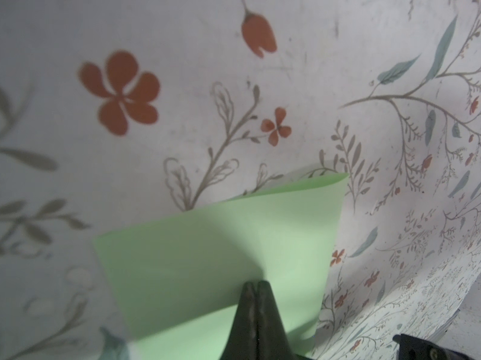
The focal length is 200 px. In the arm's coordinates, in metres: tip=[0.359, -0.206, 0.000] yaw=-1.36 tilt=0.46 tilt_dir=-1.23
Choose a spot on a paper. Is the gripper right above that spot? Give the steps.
Paper: at (221, 249)
Where the gripper would land: (253, 287)
Error right in the picture ≈ -0.013 m
Error up in the picture ≈ 0.029 m
Picture right, in the arm's axes = (cos(yaw), sin(yaw)) = (cos(-1.36), sin(-1.36)) = (0.209, -0.978)
Picture up, in the arm's axes = (-sin(yaw), cos(yaw)) = (0.978, 0.209)
Move = error right · picture right + error up · picture up = -0.013 · (0.209, -0.978) + 0.029 · (0.978, 0.209) = (0.026, 0.019) m
Goal = tip + move = (0.359, -0.206) + (0.026, 0.019) = (0.385, -0.187) m
Length of the move = √(0.026² + 0.019²) = 0.032 m
Lined up (within 0.02 m)? 0.032 ≥ 0.02, so no
